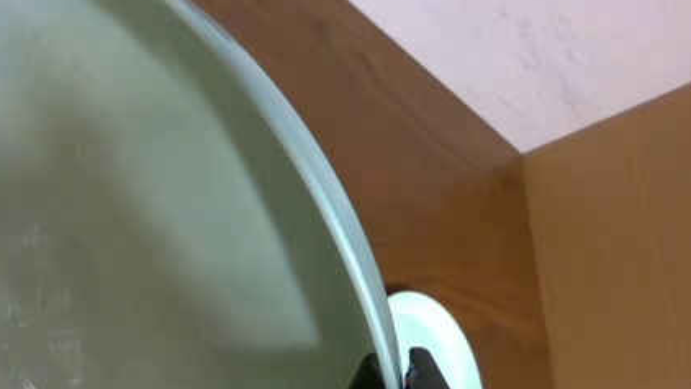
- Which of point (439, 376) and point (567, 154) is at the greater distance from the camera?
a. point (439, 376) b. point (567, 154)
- b
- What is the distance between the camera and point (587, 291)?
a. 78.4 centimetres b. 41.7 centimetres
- a
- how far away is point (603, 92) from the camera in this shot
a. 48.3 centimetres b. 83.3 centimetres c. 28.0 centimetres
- b
